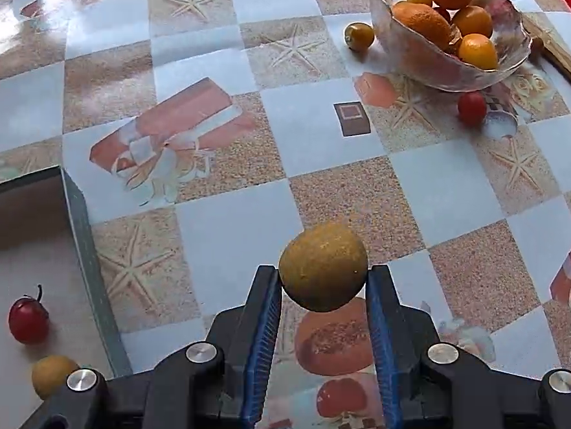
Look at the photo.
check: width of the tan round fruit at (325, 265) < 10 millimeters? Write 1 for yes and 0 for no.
0

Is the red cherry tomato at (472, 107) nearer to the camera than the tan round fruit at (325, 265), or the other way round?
the tan round fruit

